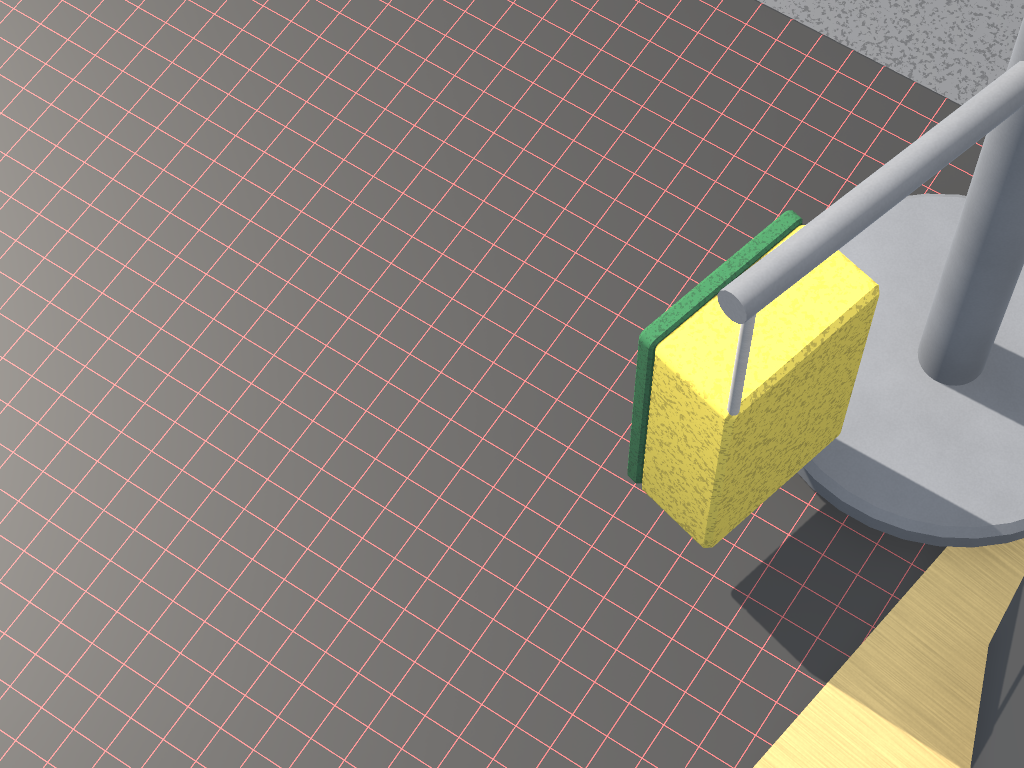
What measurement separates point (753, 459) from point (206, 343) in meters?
0.230

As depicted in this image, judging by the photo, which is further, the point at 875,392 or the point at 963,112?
the point at 875,392

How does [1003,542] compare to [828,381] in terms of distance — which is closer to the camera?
[828,381]

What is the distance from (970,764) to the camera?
739 millimetres

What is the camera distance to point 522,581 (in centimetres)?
77.2

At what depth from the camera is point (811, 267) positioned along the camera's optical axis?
1.916 ft

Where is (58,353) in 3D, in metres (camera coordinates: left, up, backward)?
(0.167, 0.011, -0.816)

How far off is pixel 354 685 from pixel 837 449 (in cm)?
18.7

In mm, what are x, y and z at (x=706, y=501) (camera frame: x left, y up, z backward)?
(-61, -37, -698)

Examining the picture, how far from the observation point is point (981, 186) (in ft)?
2.235

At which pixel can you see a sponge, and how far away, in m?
(778, 396), 0.660 m

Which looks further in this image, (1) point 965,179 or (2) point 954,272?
(1) point 965,179

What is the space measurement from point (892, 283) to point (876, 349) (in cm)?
2.8

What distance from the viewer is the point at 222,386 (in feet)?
2.653

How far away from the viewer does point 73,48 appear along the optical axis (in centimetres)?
87.7

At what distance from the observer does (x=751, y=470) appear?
697 millimetres

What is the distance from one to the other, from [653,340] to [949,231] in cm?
20.6

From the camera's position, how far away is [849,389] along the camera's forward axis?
715mm
